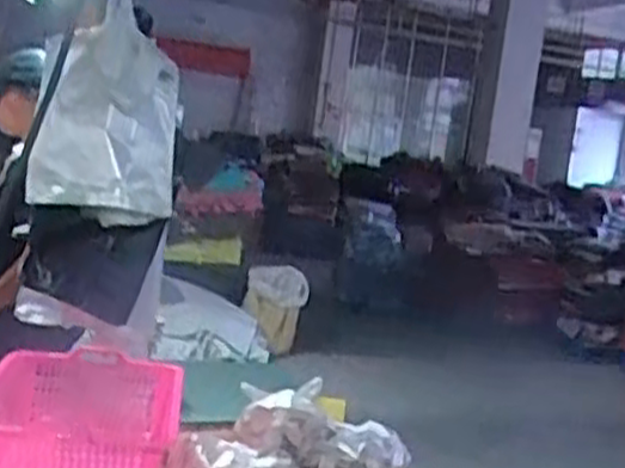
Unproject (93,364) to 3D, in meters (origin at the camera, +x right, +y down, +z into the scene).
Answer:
(-0.509, 0.305, 2.142)

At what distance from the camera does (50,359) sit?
6.921ft

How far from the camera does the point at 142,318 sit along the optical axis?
5.540ft

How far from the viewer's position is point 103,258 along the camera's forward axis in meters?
1.606

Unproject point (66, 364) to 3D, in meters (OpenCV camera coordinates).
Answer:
(-0.567, 0.301, 2.117)

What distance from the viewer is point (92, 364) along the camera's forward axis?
7.025 ft

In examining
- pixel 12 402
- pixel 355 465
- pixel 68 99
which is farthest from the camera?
pixel 12 402

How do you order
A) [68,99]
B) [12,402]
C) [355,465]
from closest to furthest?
[68,99]
[355,465]
[12,402]

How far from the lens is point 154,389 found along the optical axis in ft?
6.984

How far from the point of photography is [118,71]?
1565 mm

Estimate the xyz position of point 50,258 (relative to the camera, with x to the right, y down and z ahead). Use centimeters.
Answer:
(-45.3, 4.3, 159.6)

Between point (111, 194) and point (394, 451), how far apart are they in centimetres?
81.1

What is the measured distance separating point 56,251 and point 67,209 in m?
0.082

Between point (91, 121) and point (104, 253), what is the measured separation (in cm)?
23.0

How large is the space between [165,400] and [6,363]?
366 mm

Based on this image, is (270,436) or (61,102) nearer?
(61,102)

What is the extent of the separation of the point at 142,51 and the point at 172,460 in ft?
2.564

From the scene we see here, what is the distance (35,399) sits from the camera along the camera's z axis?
2.093 metres

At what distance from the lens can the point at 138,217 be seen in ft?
5.062

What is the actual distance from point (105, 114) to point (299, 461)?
0.787 meters

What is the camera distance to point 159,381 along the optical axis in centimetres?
212.8

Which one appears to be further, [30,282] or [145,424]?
[145,424]

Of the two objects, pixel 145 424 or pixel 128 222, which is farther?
pixel 145 424
